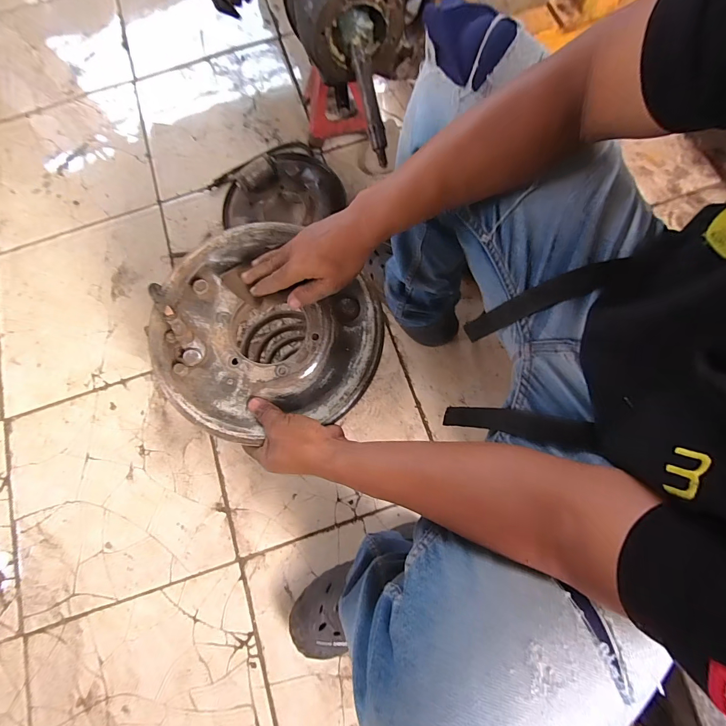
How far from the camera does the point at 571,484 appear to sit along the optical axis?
267 millimetres

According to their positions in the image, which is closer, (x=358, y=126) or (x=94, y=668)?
(x=94, y=668)

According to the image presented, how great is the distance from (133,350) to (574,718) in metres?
0.85

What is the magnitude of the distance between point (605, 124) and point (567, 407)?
9.50 inches

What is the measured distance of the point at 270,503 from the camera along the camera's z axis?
2.245 feet

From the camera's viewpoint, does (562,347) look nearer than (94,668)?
Yes

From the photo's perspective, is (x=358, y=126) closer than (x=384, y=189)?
No

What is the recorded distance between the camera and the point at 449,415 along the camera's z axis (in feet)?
1.50

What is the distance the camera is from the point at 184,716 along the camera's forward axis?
60.0 centimetres

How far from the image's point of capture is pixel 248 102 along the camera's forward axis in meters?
0.92

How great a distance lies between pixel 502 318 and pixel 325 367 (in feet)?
0.70

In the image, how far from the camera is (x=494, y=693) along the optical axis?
204 millimetres

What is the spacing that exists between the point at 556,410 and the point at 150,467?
2.339 ft

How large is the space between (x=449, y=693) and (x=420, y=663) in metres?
0.02

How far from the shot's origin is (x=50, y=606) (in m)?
0.65

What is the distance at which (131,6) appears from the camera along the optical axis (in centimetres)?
108.1

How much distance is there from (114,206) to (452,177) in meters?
0.87

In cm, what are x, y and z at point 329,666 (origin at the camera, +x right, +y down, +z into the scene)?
(-5.7, 51.5, 62.0)

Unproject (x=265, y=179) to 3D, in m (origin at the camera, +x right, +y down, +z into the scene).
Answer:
(-0.209, -0.394, 0.784)

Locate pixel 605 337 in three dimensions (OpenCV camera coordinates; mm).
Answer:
(198, -21, 298)

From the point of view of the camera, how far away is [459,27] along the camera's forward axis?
0.35m

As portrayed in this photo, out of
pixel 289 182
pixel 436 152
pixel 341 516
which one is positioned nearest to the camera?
pixel 436 152

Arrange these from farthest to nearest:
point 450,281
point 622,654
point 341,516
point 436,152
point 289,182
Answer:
point 289,182, point 341,516, point 450,281, point 436,152, point 622,654
